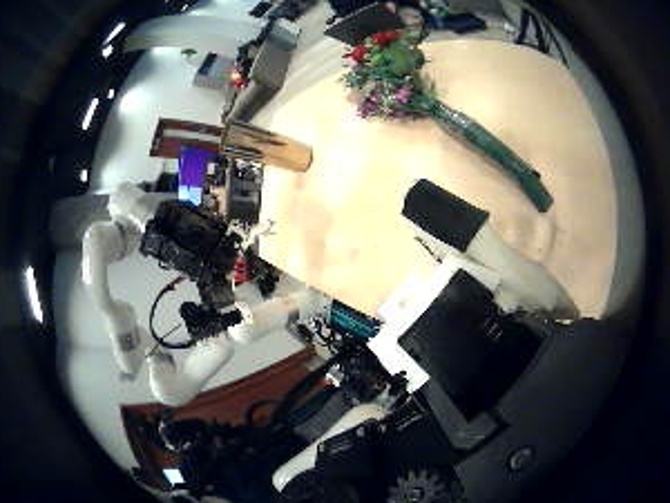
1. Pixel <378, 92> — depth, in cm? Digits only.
24.8
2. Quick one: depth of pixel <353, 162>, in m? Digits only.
0.416
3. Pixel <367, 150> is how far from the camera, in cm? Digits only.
38.7
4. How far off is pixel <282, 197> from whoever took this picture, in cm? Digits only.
65.1
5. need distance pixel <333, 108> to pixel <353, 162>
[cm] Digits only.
23.2
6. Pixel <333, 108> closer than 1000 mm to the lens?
yes
